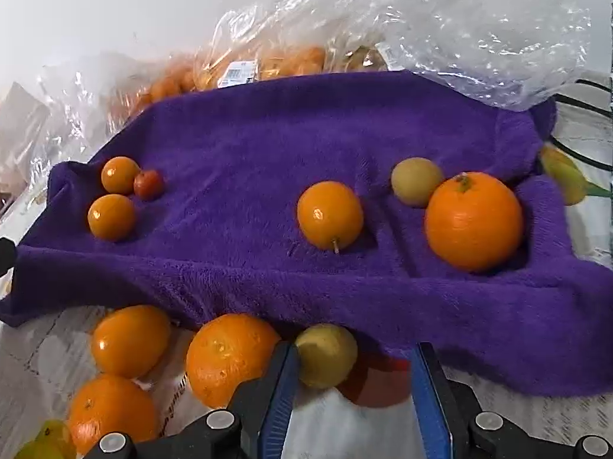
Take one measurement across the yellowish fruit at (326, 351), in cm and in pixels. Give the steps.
Actual size ≈ 2.3 cm
Edges: (322, 324), (333, 388)
Size in pixels = sqrt((333 - 322)^2 + (388 - 324)^2) = 65 px
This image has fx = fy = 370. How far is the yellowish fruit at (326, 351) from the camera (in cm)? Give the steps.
Distance = focal length * actual size / size in pixels = 370 * 2.3 / 65 = 13.1 cm
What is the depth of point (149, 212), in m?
0.226
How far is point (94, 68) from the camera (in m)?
0.305
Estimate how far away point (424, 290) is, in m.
0.115
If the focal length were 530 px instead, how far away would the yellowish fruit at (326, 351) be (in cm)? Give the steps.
Distance = focal length * actual size / size in pixels = 530 * 2.3 / 65 = 18.8 cm
